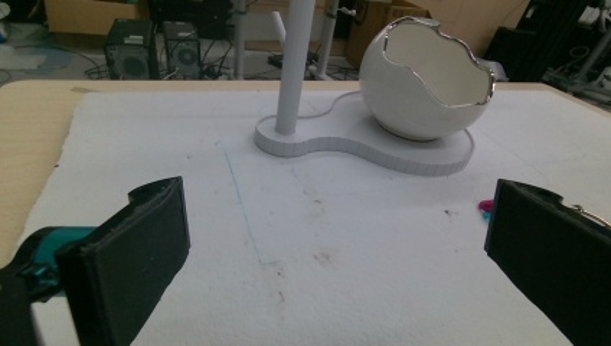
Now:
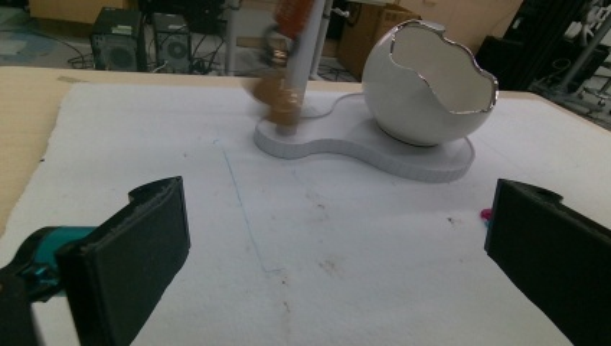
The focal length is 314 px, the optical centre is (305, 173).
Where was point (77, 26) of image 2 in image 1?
[92, 38]
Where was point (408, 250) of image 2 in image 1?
[403, 241]
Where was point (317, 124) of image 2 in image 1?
[316, 123]
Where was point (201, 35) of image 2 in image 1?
[209, 41]
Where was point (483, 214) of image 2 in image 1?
[481, 205]
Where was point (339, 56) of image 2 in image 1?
[347, 55]
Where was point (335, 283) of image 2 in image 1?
[329, 274]
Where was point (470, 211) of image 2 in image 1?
[468, 203]
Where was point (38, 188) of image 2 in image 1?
[53, 191]
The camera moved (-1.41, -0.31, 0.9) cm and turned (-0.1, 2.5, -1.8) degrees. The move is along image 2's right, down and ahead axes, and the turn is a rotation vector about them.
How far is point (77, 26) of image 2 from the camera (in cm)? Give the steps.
Match in image 1: (92, 38)
Lens distortion: small
Corrected for the turn = (92, 38) rotated by (0.1, -2.5, 1.8) degrees = (76, 26)
Parallax in x = 76 − 77 = -1 px, too small to triangulate
Depth by eye ≈ 191.8 cm
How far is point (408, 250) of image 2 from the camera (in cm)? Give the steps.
Match in image 1: (403, 241)
Lens distortion: small
Corrected for the turn = (403, 241) rotated by (0.1, -2.5, 1.8) degrees = (386, 242)
Parallax in x = 386 − 408 = -22 px
Pixels from centre = 386 − 305 = 81 px
Depth = (focal length × move right − pixels from centre × move ahead) / parallax = (314 × (-1.41) − 81 × 0.9) / (-22) = (-442.74 − 72.9) / (-22) = -515.64 / (-22) = 23.4 cm
